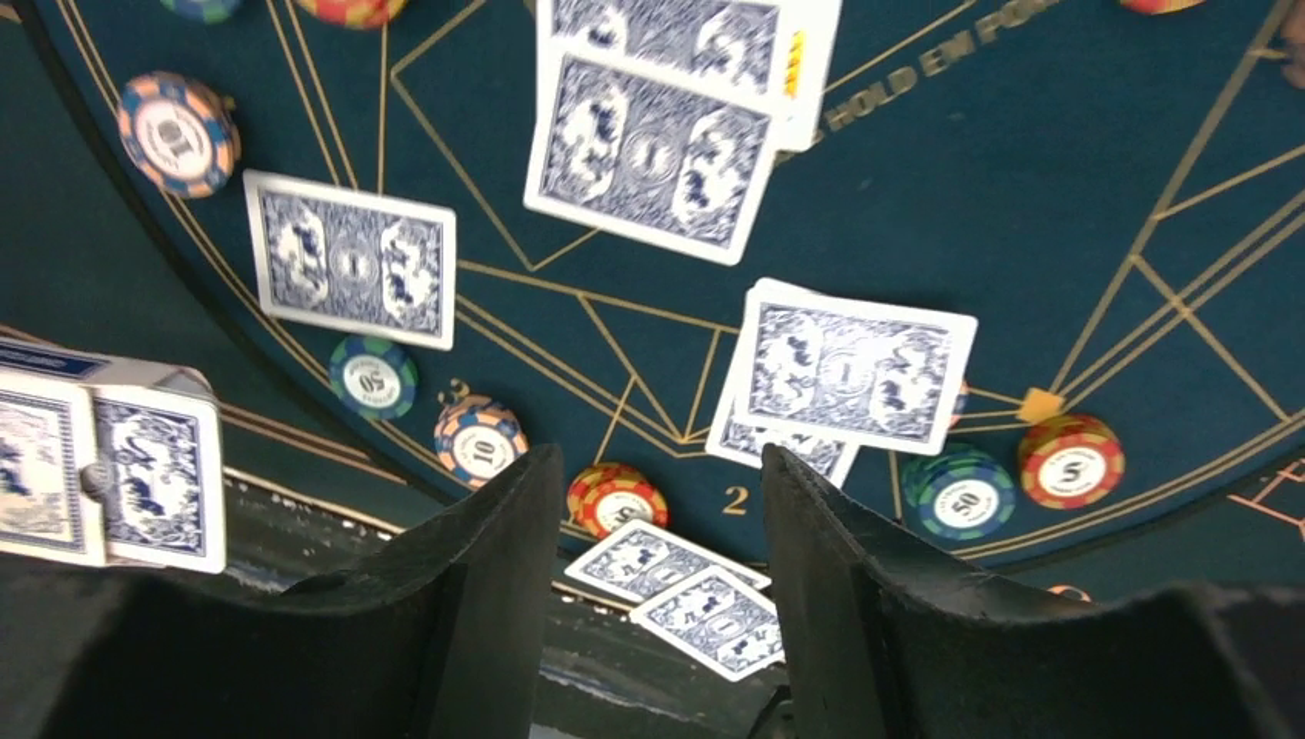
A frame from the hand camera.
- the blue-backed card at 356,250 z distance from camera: 28.0 centimeters
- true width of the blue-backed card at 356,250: 8.8 centimeters
